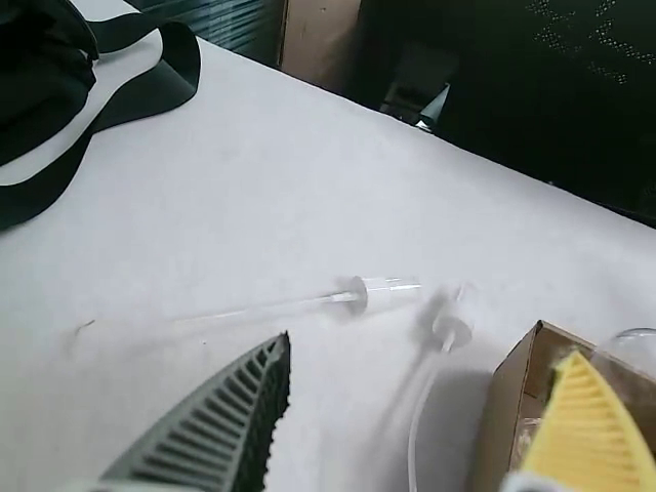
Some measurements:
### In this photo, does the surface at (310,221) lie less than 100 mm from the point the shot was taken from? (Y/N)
N

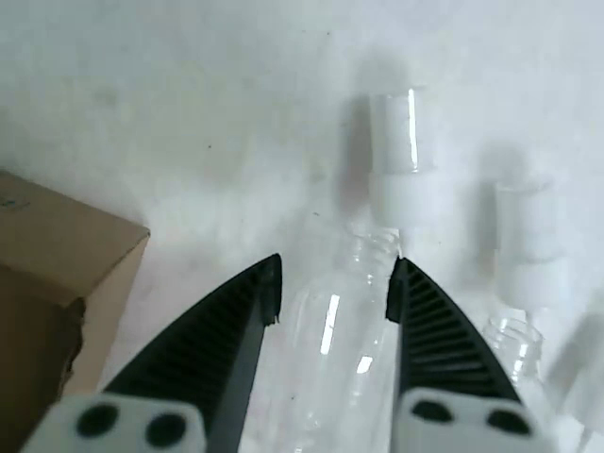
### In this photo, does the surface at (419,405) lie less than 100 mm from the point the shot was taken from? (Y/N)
Y

